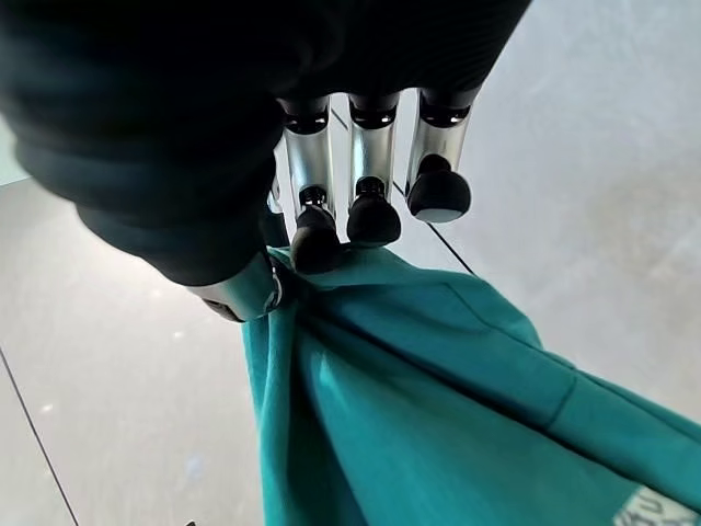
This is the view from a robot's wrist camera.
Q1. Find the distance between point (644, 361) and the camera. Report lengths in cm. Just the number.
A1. 36.8

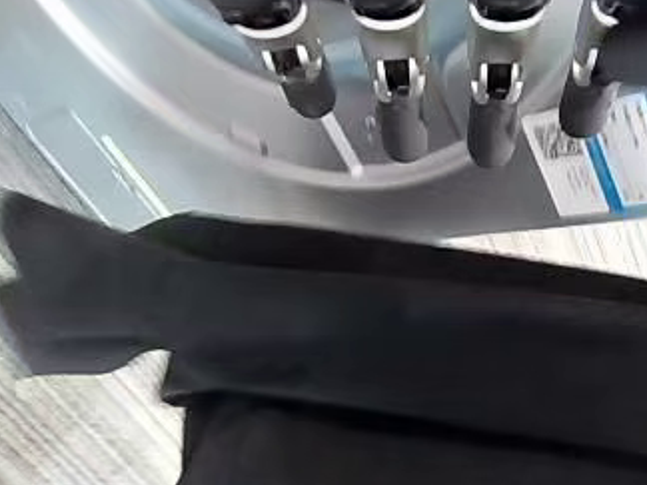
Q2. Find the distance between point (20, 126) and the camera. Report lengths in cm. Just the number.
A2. 60.1

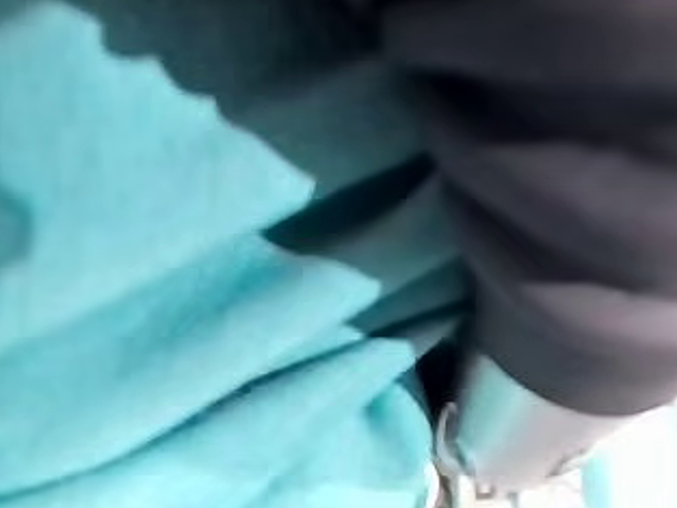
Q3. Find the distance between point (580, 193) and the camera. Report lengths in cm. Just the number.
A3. 6.5

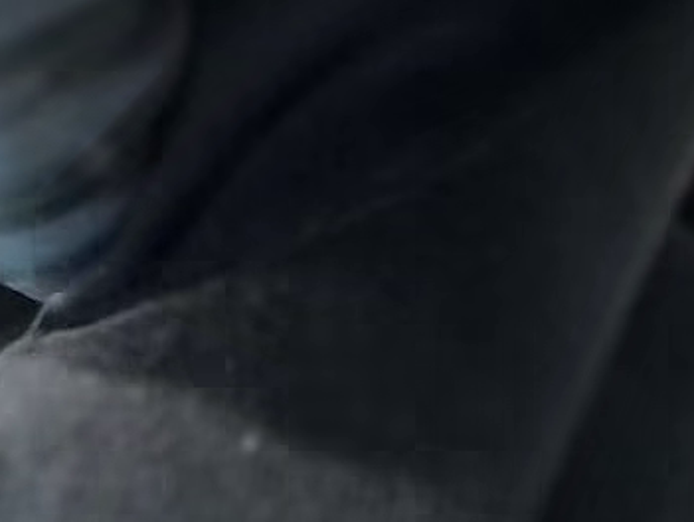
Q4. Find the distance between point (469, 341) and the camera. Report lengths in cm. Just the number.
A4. 5.0

